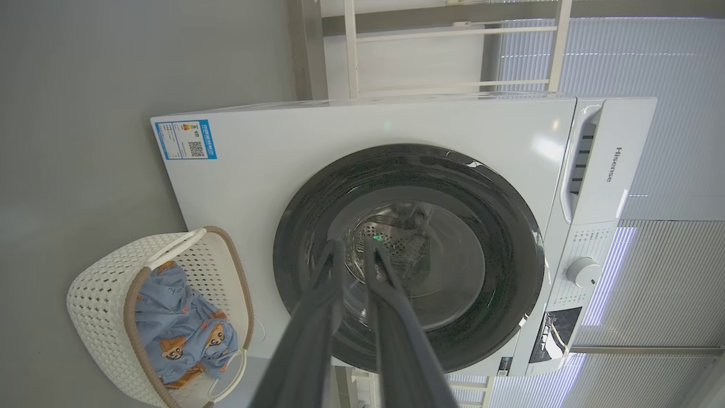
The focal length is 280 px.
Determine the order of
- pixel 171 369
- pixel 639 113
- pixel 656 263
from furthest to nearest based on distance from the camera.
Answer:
pixel 656 263, pixel 171 369, pixel 639 113

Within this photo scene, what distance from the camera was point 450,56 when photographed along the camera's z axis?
36.67 inches

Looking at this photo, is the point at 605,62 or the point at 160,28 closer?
the point at 160,28

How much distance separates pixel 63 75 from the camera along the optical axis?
34.3cm

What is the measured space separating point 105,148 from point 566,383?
216.0cm

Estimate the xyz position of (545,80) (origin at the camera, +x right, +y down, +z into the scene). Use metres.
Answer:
(0.609, -0.377, 0.912)

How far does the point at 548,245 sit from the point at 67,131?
2.297ft

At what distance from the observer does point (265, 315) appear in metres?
0.608

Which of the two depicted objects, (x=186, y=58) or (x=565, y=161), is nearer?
(x=565, y=161)

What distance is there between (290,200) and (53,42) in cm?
36.4

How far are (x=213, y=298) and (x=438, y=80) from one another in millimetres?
917

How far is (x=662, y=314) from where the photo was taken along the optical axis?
124.8 cm

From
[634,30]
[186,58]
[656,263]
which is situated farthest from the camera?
[656,263]

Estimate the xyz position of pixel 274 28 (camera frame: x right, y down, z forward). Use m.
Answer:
(-0.269, -0.523, 0.873)

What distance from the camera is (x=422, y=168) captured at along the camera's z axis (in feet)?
1.298

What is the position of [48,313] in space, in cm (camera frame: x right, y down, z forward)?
(-39.2, 15.0, 33.1)

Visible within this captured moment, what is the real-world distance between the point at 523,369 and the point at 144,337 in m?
0.673

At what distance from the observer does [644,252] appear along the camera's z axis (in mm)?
1160

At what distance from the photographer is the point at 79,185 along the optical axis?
0.368 metres

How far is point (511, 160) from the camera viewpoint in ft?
1.269

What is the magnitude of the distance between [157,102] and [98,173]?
0.530 ft

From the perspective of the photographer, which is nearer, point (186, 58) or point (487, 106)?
point (487, 106)

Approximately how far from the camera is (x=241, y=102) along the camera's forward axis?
0.721m
